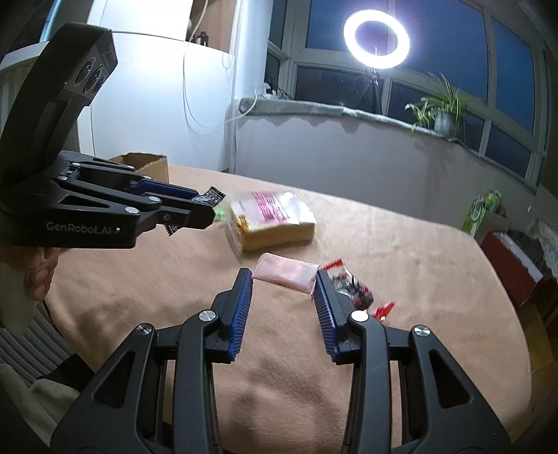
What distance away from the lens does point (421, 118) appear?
55.4 cm

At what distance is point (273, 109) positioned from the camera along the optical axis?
0.77m

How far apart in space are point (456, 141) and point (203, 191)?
0.89 meters

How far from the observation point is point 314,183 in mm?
851

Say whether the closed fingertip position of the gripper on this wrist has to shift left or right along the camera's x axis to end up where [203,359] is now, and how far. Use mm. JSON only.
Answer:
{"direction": "left", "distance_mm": 25}

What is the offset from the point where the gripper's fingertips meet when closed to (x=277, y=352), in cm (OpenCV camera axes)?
(-0.3, 6.8, 1.8)

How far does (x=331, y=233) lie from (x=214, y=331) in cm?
26.1

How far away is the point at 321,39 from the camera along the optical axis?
111.7cm

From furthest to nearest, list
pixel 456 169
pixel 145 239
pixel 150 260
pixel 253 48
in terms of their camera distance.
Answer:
pixel 253 48 → pixel 456 169 → pixel 145 239 → pixel 150 260

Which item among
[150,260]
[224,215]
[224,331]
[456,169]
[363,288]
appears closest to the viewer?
[224,331]

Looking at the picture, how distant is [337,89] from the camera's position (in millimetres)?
1300

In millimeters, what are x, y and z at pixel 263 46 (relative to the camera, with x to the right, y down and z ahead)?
(-84, -919, 856)

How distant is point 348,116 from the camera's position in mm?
698

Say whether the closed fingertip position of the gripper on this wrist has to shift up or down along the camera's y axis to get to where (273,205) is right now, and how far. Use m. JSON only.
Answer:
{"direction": "up", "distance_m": 0.057}

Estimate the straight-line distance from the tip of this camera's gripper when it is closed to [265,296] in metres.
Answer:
0.08

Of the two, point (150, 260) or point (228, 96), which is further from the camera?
point (228, 96)

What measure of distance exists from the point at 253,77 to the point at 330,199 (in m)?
0.84

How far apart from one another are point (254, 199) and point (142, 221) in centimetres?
20.4

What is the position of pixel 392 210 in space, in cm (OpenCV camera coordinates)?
(45.8, -4.4, 78.8)

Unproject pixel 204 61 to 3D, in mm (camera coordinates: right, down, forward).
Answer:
(-260, -550, 559)

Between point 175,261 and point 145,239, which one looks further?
point 145,239

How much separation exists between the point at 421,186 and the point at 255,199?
738 mm

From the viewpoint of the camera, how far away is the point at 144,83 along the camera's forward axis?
391 millimetres

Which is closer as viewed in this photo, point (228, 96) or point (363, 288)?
point (363, 288)

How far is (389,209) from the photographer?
0.79m

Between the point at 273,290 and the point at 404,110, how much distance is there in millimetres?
1554

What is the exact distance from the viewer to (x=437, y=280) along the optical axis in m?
0.23
